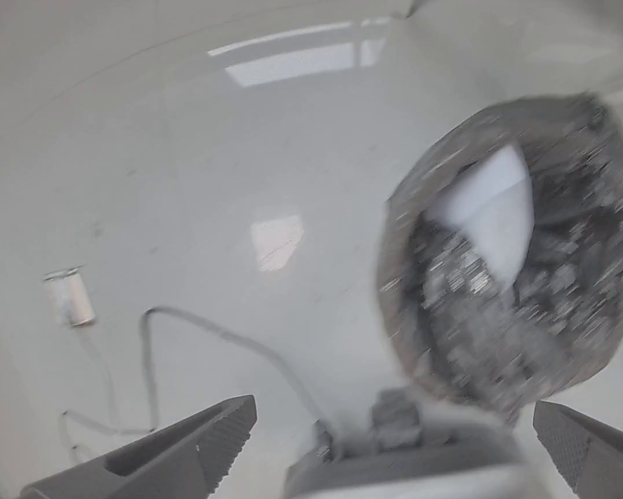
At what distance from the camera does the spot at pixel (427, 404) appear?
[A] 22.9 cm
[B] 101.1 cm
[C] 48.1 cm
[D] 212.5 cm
[C]
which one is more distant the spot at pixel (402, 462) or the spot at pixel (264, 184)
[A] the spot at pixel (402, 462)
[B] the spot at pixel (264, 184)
[B]
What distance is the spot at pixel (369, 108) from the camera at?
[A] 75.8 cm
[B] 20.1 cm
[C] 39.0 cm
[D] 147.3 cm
[C]
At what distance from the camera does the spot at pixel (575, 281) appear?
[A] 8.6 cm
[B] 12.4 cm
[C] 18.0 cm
[C]
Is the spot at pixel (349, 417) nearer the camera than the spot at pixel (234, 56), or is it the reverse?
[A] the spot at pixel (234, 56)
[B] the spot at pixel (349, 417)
[A]
